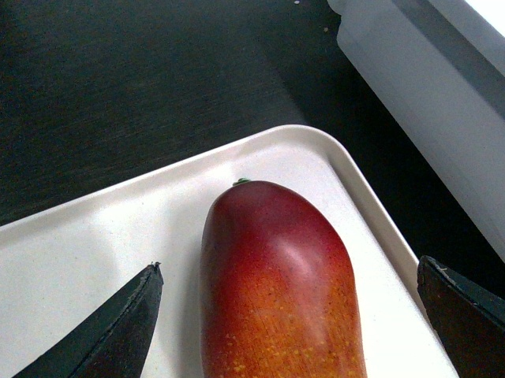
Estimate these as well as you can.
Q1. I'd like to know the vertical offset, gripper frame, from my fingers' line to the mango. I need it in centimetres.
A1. Down: 0.9 cm

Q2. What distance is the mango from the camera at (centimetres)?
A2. 10.5 cm

